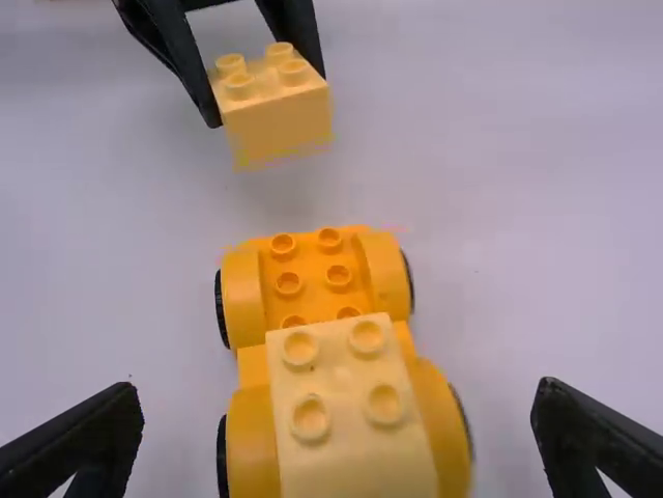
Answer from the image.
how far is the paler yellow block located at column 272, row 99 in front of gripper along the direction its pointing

About 50 millimeters.

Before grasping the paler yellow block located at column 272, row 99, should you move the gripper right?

No.

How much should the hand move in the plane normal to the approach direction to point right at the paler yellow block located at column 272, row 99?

Left 18 millimeters / up 62 millimeters.

